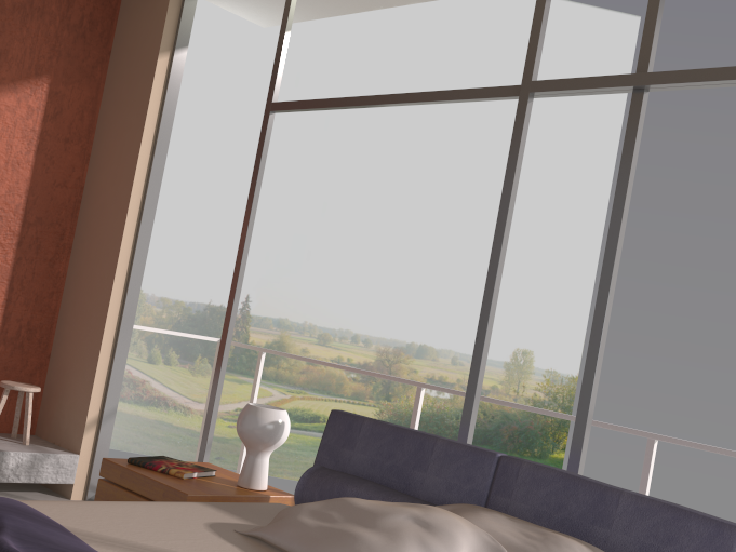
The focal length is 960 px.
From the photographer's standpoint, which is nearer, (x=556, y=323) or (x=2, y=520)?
(x=2, y=520)

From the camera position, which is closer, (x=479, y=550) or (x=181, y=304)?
(x=479, y=550)

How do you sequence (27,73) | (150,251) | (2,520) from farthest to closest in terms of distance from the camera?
(150,251)
(27,73)
(2,520)

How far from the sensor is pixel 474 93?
421 centimetres

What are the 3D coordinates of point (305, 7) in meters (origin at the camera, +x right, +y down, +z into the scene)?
(-0.38, -1.62, 5.80)

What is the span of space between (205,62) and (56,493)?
18.3 m

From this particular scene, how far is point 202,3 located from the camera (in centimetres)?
2279

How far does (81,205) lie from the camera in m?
6.14

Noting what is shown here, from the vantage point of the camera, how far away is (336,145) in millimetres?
23010

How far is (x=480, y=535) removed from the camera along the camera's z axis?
2789 millimetres

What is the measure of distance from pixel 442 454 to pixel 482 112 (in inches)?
816

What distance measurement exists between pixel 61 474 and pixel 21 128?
83.1 inches

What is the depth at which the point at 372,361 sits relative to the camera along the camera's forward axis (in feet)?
75.1

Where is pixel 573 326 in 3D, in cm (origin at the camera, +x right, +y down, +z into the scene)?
(501, 124, 2347)

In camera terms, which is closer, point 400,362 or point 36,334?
point 36,334

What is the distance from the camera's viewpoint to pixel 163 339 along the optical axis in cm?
2234

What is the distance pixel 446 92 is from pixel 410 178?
18.9 meters

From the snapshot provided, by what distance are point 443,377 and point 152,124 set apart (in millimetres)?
17835

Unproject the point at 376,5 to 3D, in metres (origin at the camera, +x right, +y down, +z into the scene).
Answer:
(0.05, -1.56, 5.57)

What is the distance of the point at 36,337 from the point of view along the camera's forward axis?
19.7 ft

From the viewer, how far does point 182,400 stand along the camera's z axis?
2232cm

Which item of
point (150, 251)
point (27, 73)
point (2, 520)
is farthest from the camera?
point (150, 251)

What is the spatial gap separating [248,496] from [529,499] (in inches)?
47.4
